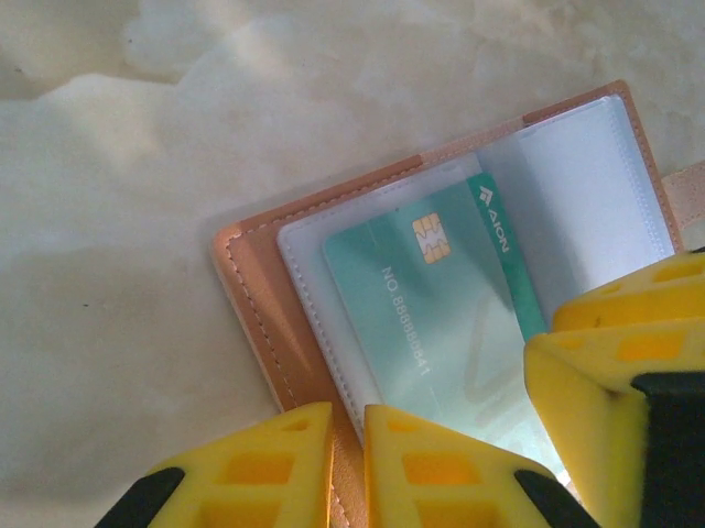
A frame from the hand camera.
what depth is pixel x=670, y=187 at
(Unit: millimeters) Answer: 165 millimeters.
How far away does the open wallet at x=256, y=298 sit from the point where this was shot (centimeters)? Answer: 9 centimeters.
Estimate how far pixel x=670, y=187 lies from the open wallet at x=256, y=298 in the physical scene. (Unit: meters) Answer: 0.17 meters.
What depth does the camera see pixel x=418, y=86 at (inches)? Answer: 5 inches.
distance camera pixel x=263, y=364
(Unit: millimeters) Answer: 94 millimeters.
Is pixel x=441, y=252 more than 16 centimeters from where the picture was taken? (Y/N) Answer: N.
